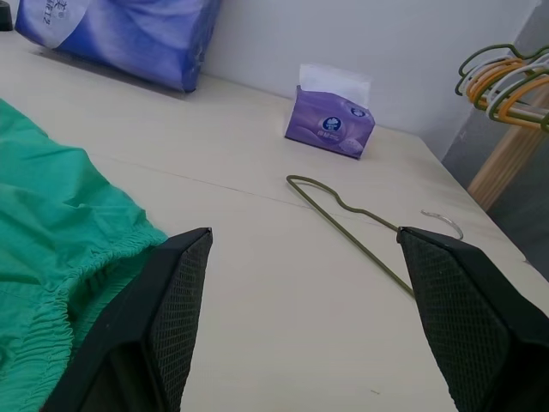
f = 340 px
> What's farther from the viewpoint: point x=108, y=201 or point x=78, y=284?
Point x=108, y=201
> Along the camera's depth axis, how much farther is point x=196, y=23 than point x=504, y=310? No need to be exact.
16 inches
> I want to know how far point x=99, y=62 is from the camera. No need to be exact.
19 inches
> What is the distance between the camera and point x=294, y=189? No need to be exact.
14 inches
